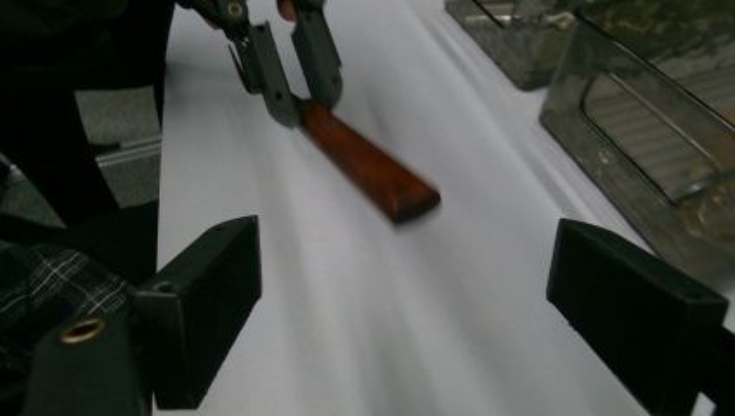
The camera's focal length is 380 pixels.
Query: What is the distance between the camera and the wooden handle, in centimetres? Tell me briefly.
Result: Around 12.1 cm.
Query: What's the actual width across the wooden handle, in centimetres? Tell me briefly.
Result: 1.5 cm wide.
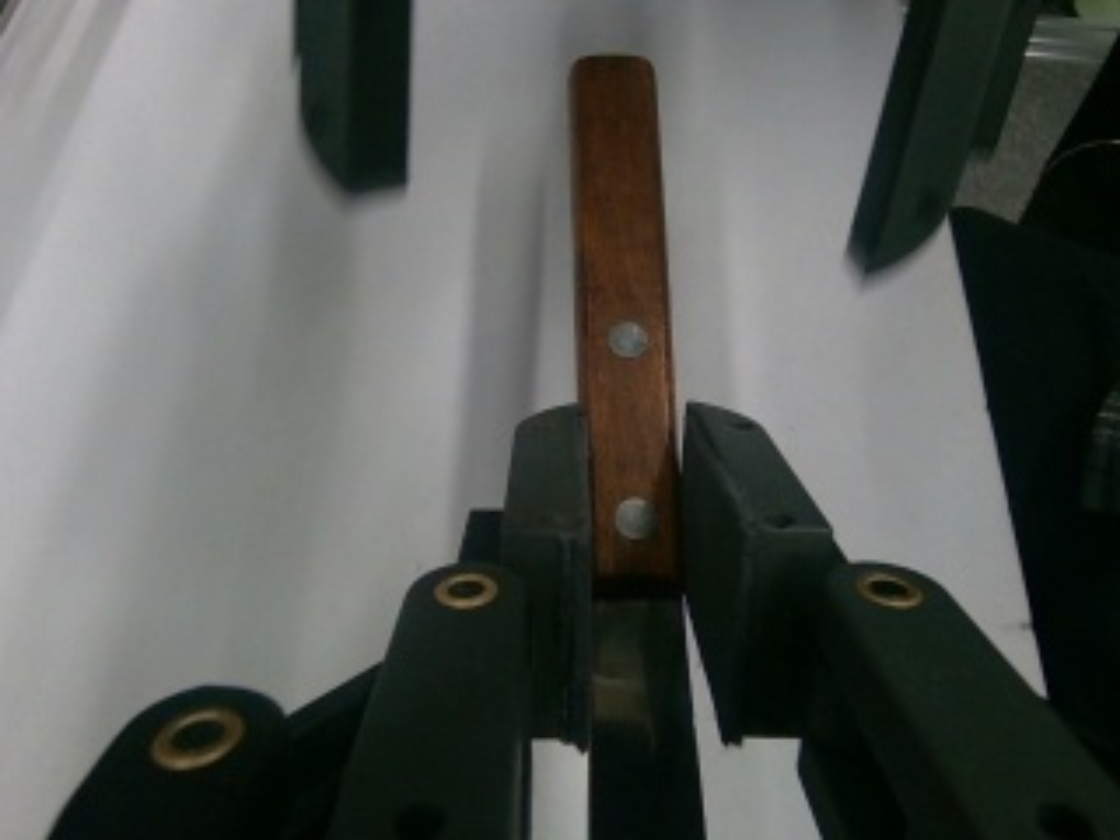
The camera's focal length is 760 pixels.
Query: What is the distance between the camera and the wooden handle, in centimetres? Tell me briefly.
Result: Around 9.5 cm.
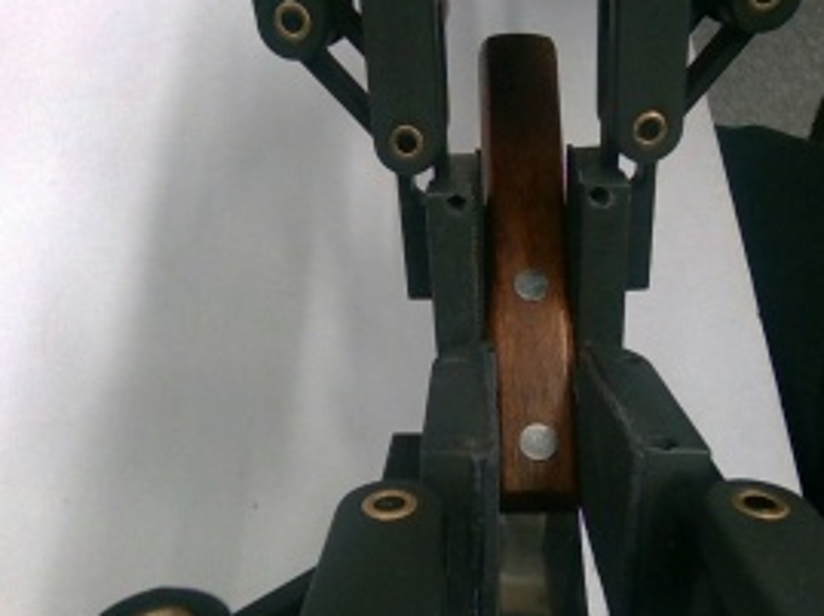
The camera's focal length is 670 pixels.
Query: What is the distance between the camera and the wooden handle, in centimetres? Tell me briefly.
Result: Around 9.1 cm.
